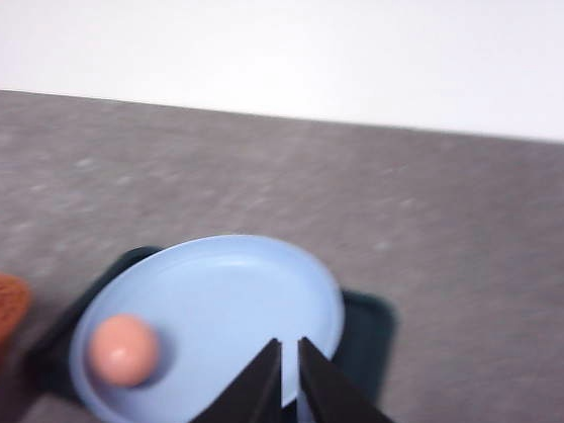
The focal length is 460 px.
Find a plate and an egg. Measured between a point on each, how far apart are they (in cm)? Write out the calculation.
Plate: at (214, 295), depth ≈ 40.0 cm
Egg: at (122, 348), depth ≈ 31.6 cm
Offset across the image ≈ 5.6 cm
Depth offset = 40.0 - 31.6 = 8.4 cm
Total distance = √(offset across the image² + depth offset²) = √(5.6² + 8.4²) = 10.1 cm
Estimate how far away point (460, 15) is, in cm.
57.1
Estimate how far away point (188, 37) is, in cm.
68.5
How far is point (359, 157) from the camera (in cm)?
61.3
